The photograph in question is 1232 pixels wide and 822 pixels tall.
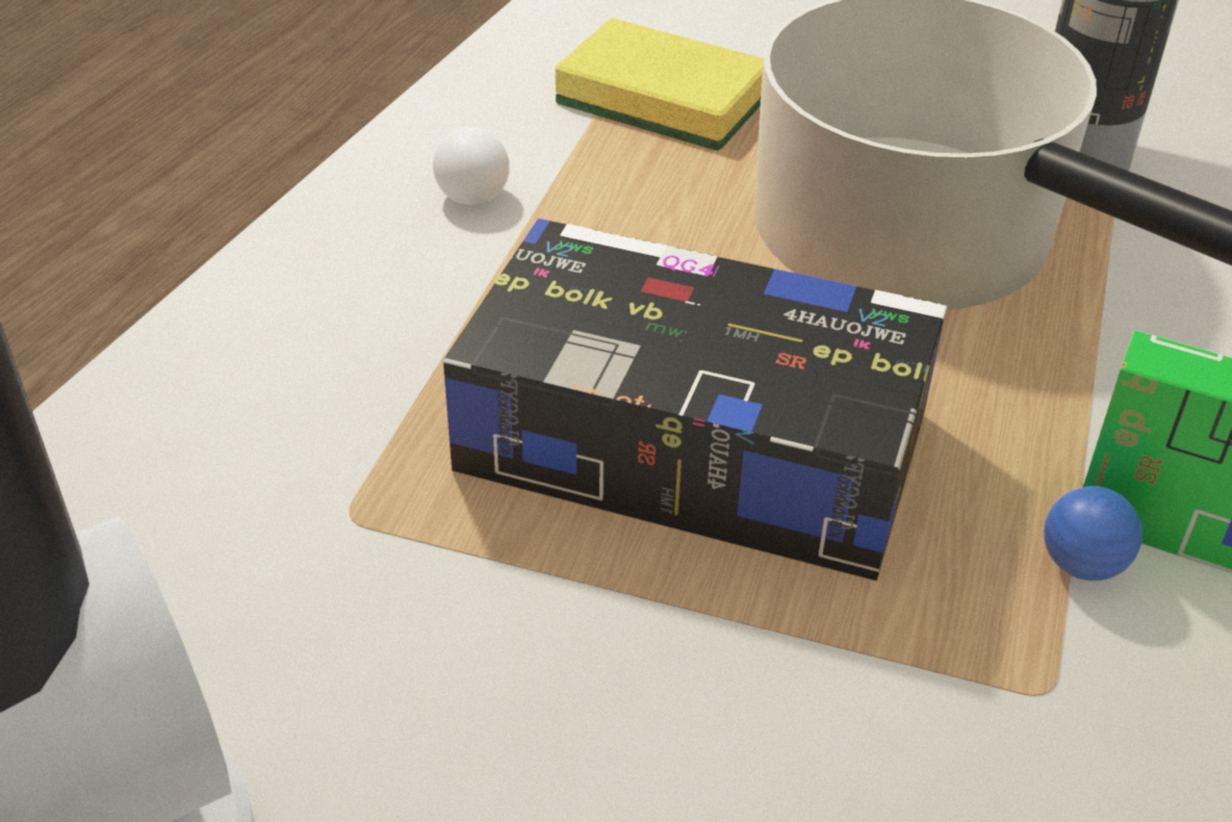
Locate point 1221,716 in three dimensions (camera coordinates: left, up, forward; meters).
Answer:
(-0.239, -0.120, 0.589)

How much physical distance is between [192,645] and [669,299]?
0.252m

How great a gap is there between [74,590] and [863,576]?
1.098ft

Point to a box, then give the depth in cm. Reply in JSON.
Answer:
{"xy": [695, 393], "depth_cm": 62.3}

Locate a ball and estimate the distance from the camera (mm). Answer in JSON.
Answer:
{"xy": [1092, 533], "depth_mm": 614}

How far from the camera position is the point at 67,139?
2478mm

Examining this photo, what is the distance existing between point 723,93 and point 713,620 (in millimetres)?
381

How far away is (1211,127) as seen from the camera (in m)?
0.917

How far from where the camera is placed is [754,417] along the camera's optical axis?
0.613 m

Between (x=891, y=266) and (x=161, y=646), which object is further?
(x=891, y=266)

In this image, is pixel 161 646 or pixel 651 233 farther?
pixel 651 233

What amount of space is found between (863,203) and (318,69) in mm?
2089

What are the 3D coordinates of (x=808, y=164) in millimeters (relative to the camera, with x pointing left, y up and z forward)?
(-97, 124, 749)

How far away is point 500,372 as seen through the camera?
2.071 ft

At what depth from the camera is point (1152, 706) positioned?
23.31 inches

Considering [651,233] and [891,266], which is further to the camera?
[651,233]

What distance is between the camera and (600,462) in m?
0.646

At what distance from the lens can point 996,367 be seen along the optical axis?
2.440 feet

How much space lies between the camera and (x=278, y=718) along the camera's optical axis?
1.906 ft
